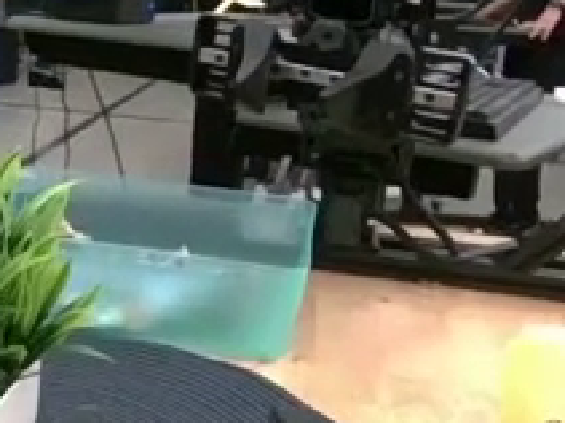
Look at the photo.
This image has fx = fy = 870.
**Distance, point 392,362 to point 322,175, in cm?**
Straight line: 21.2 cm.

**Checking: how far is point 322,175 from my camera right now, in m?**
Around 0.767 m.

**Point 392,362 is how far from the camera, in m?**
0.607 m.

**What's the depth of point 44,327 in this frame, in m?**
About 0.348 m.

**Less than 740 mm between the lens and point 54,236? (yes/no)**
yes

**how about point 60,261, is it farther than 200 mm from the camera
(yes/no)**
yes

